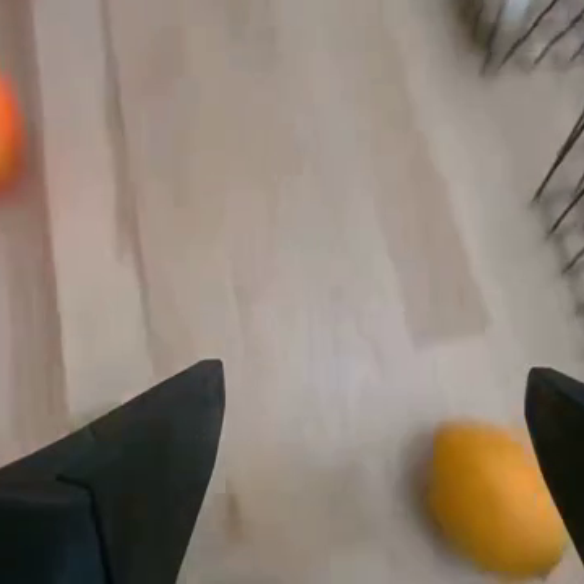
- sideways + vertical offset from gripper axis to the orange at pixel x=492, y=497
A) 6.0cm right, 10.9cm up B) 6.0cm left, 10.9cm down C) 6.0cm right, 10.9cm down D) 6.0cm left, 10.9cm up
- C
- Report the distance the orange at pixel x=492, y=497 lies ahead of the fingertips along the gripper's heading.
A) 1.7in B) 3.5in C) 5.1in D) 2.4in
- B
